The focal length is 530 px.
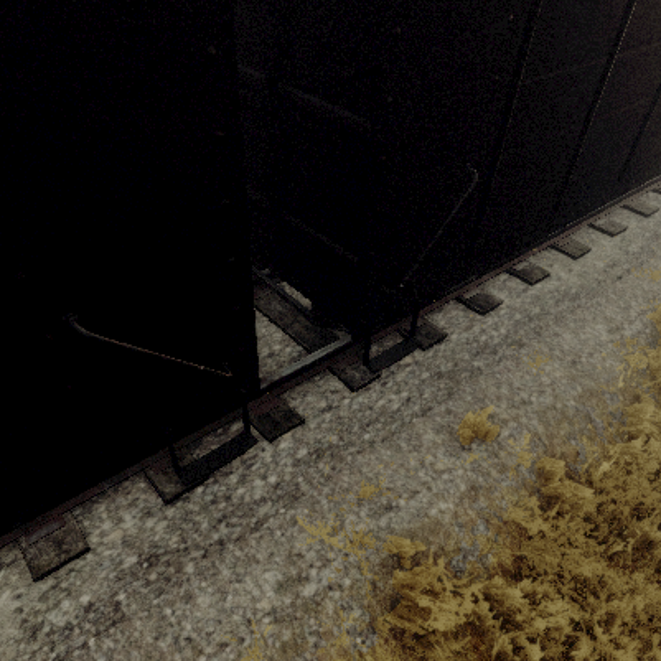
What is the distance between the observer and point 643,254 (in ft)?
25.8

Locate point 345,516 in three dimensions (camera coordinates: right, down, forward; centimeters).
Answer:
(12, 161, 437)

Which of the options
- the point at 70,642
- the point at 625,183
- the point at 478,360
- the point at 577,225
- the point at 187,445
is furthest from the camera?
the point at 577,225

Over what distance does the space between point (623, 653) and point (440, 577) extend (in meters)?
1.40

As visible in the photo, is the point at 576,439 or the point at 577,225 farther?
the point at 577,225

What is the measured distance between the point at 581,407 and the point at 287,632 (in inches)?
150

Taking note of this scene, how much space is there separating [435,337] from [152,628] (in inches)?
156

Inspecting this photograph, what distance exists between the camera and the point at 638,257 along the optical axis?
7762 millimetres

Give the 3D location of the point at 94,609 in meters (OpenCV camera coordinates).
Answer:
(-1.70, 2.02, 3.63)

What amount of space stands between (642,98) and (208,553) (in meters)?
5.81

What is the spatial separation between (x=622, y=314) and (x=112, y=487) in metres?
6.26

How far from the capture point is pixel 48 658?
3414 millimetres

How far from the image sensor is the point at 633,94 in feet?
17.0

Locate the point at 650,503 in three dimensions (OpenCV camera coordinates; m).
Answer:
(2.83, 1.56, 4.58)

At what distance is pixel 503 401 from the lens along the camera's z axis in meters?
5.51

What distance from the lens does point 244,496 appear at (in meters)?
4.37

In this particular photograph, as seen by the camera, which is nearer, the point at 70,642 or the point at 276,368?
the point at 70,642

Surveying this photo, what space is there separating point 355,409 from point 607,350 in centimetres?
325

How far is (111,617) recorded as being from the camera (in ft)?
11.9

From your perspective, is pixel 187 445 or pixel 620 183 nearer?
pixel 187 445

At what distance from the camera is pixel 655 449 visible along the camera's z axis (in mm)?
5439

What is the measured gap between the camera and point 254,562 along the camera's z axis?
404cm

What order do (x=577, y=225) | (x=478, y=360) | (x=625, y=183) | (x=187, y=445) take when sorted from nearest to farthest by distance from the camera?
(x=187, y=445) → (x=478, y=360) → (x=625, y=183) → (x=577, y=225)
